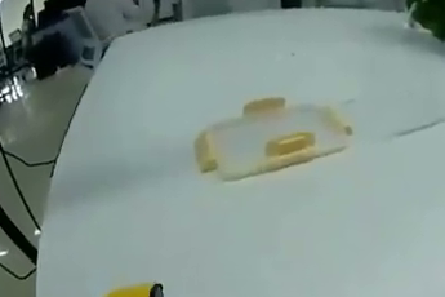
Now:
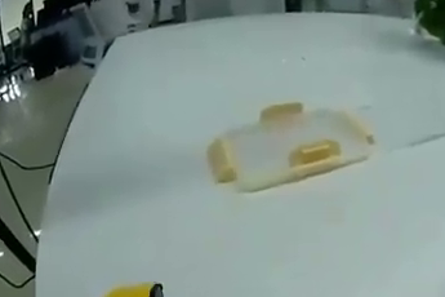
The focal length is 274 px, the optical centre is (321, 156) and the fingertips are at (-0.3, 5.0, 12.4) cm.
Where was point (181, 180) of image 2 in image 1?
[171, 171]
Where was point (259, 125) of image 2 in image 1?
[243, 119]
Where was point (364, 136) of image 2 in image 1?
[341, 127]
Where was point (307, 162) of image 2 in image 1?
[284, 152]
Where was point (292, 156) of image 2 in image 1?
[268, 148]
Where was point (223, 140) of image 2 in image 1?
[208, 132]
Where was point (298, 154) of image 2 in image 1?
[274, 145]
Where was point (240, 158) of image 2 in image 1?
[222, 149]
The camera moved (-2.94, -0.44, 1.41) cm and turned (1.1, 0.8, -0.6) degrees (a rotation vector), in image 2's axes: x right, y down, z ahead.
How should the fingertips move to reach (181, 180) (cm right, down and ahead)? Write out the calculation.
Same point in image 1: (171, 171)
Lens distortion: too large to triangulate
Depth ≈ 27.7 cm
Right of the camera ≈ -15.7 cm
Down from the camera ≈ 2.6 cm
From the fingertips = (right, down, depth) - fingertips = (-15.7, 2.6, 27.7) - (-0.3, 5.0, 12.4) = (-15.4, -2.4, 15.3) cm
Between the fingers? no
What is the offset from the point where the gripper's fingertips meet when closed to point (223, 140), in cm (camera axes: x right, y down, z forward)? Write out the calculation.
Same point in image 1: (208, 132)
Lens distortion: too large to triangulate
Depth ≈ 32.7 cm
Right of the camera ≈ -12.2 cm
Down from the camera ≈ -2.0 cm
From the fingertips = (right, down, depth) - fingertips = (-12.2, -2.0, 32.7) - (-0.3, 5.0, 12.4) = (-11.9, -7.0, 20.3) cm
Between the fingers? no
